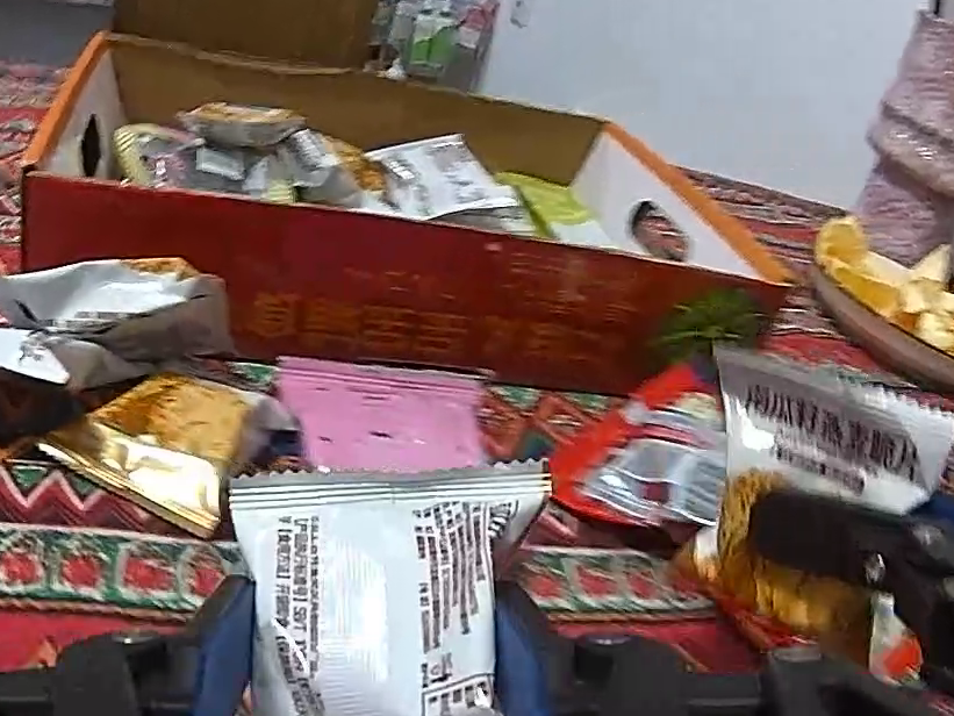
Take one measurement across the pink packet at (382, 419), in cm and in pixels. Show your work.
Physical size ≈ 6.3 cm
Opposite edges: (294, 412), (478, 427)
Apparent size = sqrt((478 - 294)^2 + (427 - 412)^2) = 185 px
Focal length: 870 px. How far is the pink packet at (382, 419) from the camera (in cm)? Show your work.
Distance from the camera = focal length * physical size / apparent size = 870 * 6.3 / 185 = 29.6 cm
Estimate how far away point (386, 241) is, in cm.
30.9
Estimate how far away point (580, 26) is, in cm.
156.3
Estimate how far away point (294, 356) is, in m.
0.334
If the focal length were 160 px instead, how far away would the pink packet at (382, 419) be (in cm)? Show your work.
Distance from the camera = focal length * physical size / apparent size = 160 * 6.3 / 185 = 5.4 cm
